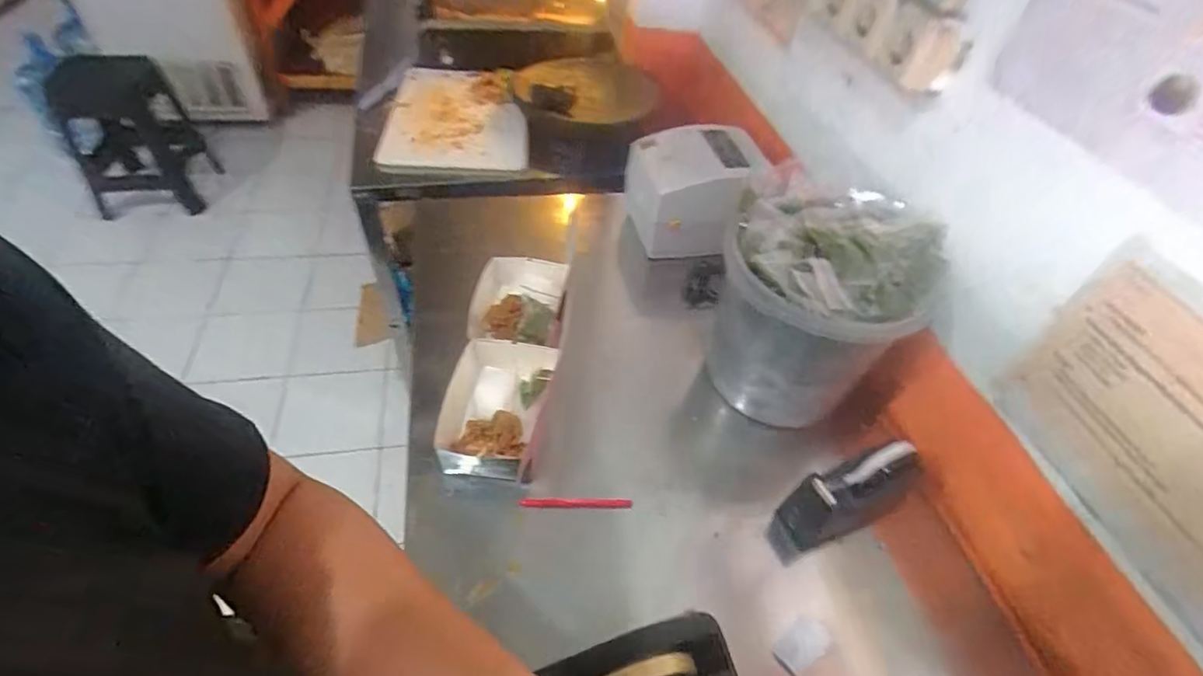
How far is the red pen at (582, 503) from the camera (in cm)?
67.7
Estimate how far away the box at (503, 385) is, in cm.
71.6
